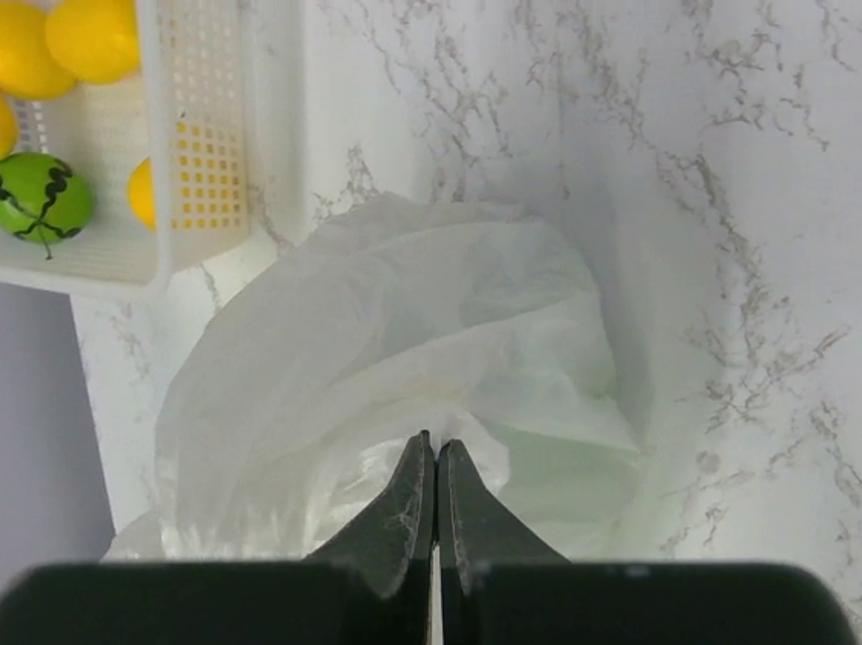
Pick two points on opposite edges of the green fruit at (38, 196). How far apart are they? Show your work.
True size: about 8.0 cm
Endpoints: (14, 234), (62, 161)
Apparent size = sqrt((62 - 14)^2 + (234 - 161)^2) = 87 px
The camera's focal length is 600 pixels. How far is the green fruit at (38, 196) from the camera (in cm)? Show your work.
Depth = focal length * true size / apparent size = 600 * 8.0 / 87 = 55.2 cm
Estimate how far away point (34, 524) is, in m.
0.707
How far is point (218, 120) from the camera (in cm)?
43.5
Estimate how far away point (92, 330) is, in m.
0.657
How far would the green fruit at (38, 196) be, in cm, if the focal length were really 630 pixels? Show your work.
Depth = focal length * true size / apparent size = 630 * 8.0 / 87 = 57.9 cm
